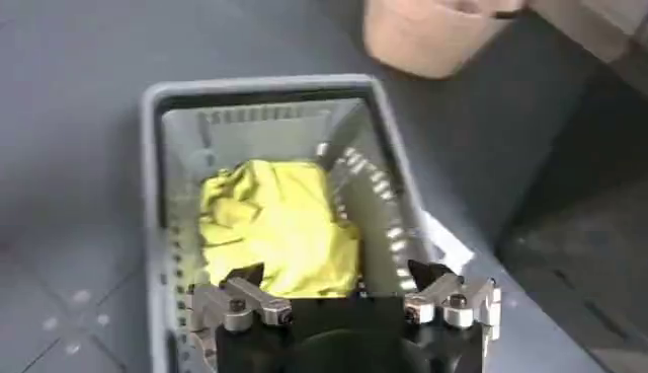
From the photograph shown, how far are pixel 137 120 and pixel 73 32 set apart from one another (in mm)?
242

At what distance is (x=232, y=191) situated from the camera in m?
0.518

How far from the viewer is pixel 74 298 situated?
1.611ft

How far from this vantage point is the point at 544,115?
33.69 inches

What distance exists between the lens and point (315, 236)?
50.5 cm

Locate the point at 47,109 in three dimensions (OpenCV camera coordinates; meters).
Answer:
(-0.496, -0.144, 0.592)

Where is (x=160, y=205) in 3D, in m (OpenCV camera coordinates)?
(-0.167, 0.015, 0.338)

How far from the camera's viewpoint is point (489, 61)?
0.889m

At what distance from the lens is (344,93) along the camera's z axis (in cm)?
45.4

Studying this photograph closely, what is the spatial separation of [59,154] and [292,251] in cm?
44.1

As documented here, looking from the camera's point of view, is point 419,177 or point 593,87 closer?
point 419,177

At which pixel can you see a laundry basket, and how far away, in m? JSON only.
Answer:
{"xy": [153, 182], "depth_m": 0.337}

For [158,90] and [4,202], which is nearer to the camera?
[158,90]

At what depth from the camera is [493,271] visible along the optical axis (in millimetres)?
651

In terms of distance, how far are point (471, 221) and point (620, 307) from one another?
260mm

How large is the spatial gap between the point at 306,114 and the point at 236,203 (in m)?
0.166

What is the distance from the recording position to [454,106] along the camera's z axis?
79.9 centimetres

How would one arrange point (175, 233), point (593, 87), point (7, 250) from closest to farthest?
point (175, 233) < point (7, 250) < point (593, 87)
